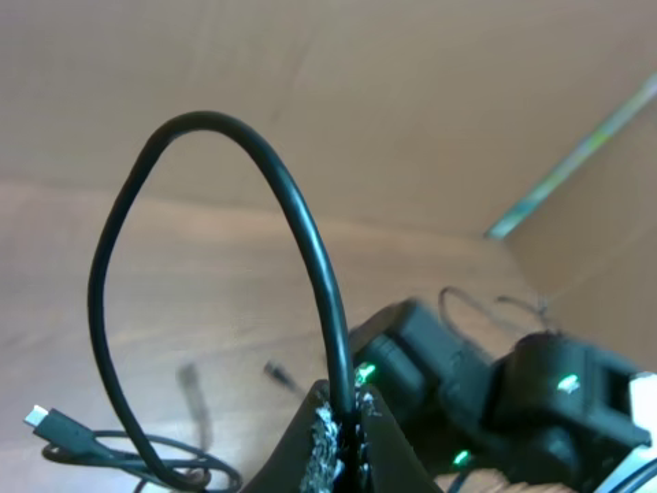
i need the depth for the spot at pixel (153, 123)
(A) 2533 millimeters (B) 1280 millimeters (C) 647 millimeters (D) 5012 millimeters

(C) 647 millimeters

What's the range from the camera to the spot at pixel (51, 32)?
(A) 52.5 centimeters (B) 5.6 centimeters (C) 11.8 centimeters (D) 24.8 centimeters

(A) 52.5 centimeters

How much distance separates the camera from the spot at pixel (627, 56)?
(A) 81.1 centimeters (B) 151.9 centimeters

(A) 81.1 centimeters

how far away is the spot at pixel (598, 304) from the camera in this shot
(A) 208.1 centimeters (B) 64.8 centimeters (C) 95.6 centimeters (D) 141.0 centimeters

(C) 95.6 centimeters

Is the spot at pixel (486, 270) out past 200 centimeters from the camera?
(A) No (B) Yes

(A) No

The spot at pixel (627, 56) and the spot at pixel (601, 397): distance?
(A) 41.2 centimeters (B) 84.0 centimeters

(B) 84.0 centimeters

